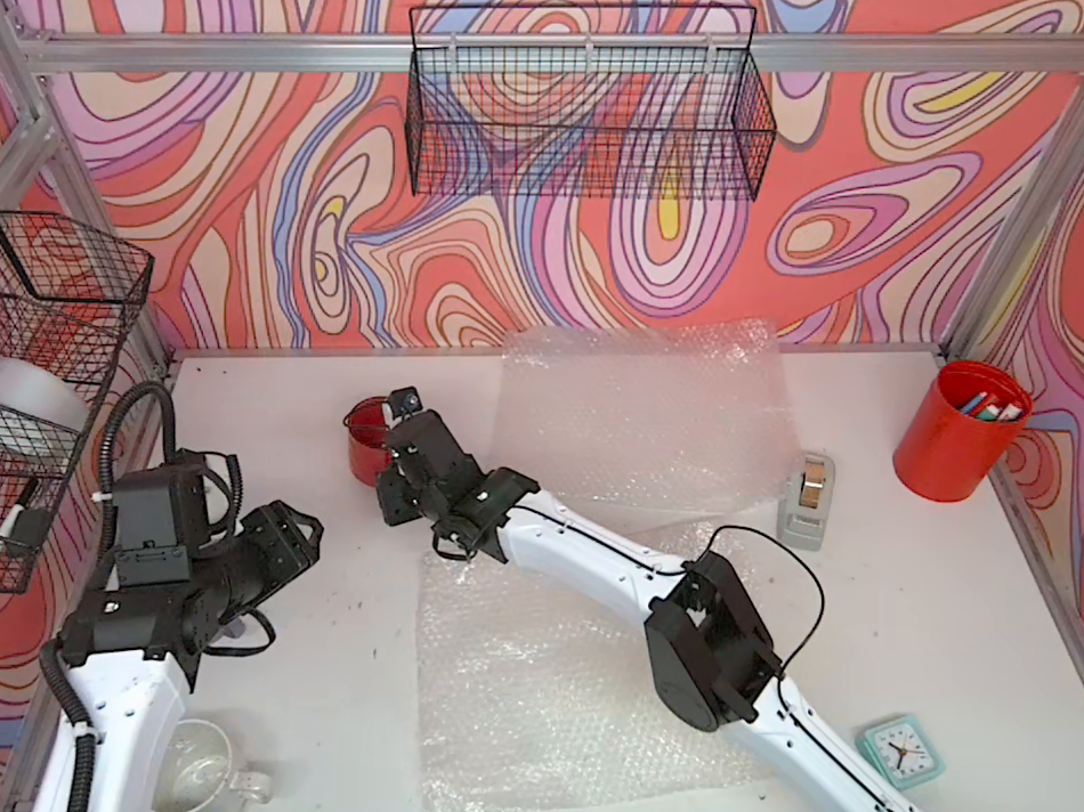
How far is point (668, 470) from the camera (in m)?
1.072
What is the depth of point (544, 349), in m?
1.207
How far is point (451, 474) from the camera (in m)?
0.823
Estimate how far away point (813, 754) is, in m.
0.674
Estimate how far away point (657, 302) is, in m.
1.211
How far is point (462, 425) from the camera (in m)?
1.164
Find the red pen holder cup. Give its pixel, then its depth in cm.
(954, 445), 98.8 cm
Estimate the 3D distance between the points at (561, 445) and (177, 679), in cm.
66.0
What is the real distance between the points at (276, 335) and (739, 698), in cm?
86.1
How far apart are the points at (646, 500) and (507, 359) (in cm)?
29.8
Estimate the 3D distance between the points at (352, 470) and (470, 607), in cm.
24.1
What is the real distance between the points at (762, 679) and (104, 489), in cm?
52.7
